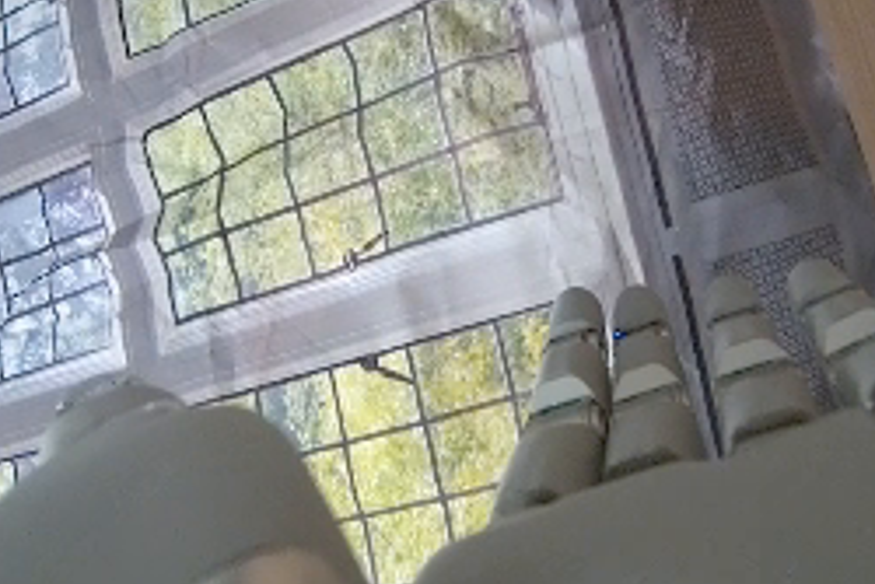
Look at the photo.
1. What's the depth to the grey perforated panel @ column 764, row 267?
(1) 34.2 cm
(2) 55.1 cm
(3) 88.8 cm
2
